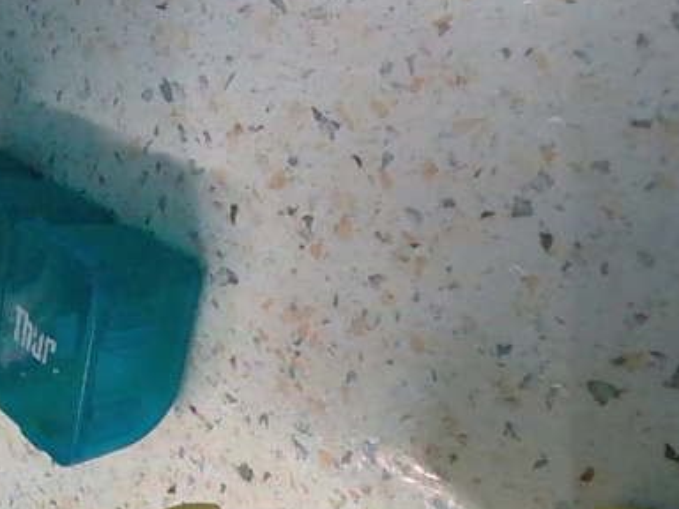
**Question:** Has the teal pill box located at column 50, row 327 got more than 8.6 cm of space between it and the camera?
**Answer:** Yes.

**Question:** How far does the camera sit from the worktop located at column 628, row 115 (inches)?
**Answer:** 3.3 in.

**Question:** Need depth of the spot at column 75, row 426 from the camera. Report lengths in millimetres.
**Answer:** 124 mm.

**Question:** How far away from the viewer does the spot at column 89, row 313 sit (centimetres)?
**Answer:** 11.9 cm.

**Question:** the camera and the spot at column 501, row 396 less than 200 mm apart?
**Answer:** Yes.

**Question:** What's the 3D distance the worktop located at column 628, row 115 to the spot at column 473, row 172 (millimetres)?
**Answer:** 23 mm.

